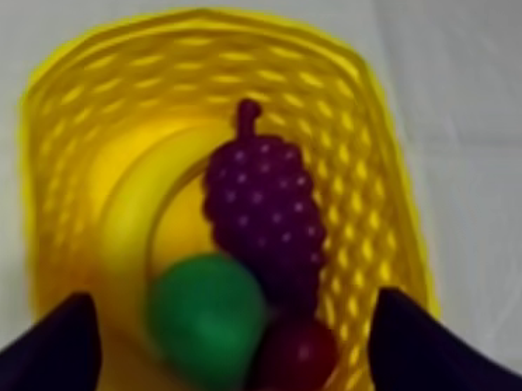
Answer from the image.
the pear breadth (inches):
2.4
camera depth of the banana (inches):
11.9
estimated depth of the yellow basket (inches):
10.9
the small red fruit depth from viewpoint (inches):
10.0
